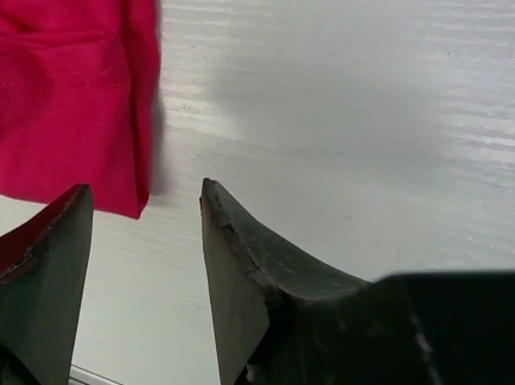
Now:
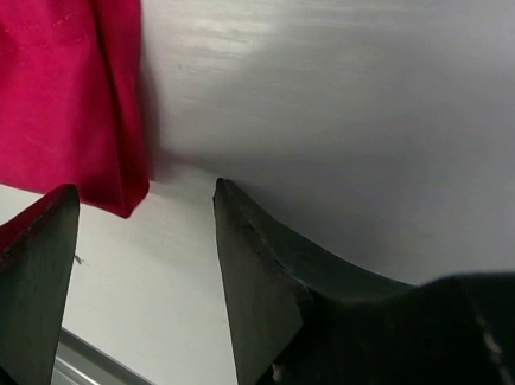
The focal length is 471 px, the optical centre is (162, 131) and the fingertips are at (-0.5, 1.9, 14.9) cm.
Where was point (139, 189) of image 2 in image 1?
[143, 200]
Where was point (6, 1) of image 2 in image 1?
[56, 53]
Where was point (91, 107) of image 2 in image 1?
[121, 134]
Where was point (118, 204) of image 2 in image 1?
[131, 207]
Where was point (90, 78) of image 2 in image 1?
[124, 113]
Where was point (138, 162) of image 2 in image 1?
[144, 178]
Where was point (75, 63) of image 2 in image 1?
[112, 102]
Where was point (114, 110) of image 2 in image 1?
[133, 138]
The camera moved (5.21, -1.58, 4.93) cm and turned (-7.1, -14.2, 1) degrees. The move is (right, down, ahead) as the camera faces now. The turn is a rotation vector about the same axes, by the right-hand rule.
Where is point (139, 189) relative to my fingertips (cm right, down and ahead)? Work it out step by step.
In image 1: (143, 200)
Lens distortion: small
Without the rotation = (143, 200) rotated by (7.1, 14.2, -1) degrees = (262, 141)
Shift in x = 262 − 139 = 123 px
Pixels from centre = 262 − 162 = 100 px
Depth = (focal length × move right − pixels from centre × move ahead) ÷ shift = (471 × 5.21 − 100 × 4.93) ÷ 123 = (2453.91 − 493) ÷ 123 = 1960.91 ÷ 123 = 15.9 cm
Right of the camera = (x − centre x) × depth ÷ focal length = (139 − 162) × 15.9 ÷ 471 = -0.8 cm
Down from the camera = (y − centre y) × depth ÷ focal length = (189 − 131) × 15.9 ÷ 471 = 2.0 cm
Offset = (right, down, depth) − fingertips = (-0.8, 2.0, 15.9) − (-0.5, 1.9, 14.9) = (-0.3, 0.1, 1.0) cm
Is that point where the fingertips would close? maybe
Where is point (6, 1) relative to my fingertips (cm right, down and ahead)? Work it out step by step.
In image 1: (56, 53)
Lens distortion: small
Without the rotation = (56, 53) rotated by (7.1, 14.2, -1) degrees = (171, -5)
Shift in x = 171 − 6 = 165 px
Pixels from centre = 171 − 162 = 9 px
Depth = (focal length × move right − pixels from centre × move ahead) ÷ shift = (471 × 5.21 − 9 × 4.93) ÷ 165 = (2453.91 − 44.37) ÷ 165 = 2409.54 ÷ 165 = 14.6 cm
Right of the camera = (x − centre x) × depth ÷ focal length = (6 − 162) × 14.6 ÷ 471 = -4.8 cm
Down from the camera = (y − centre y) × depth ÷ focal length = (1 − 131) × 14.6 ÷ 471 = -4.0 cm
Offset = (right, down, depth) − fingertips = (-4.8, -4.0, 14.6) − (-0.5, 1.9, 14.9) = (-4.3, -5.9, -0.3) cm
Is that point where the fingertips would close? no
